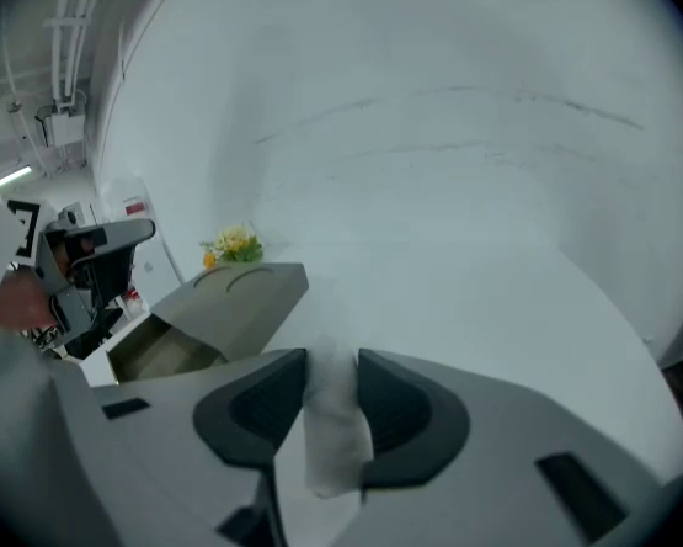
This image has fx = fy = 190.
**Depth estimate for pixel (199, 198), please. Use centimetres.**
59.7 centimetres.

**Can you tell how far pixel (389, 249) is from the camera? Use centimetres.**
42.2 centimetres.

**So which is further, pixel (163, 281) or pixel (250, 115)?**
Pixel (163, 281).

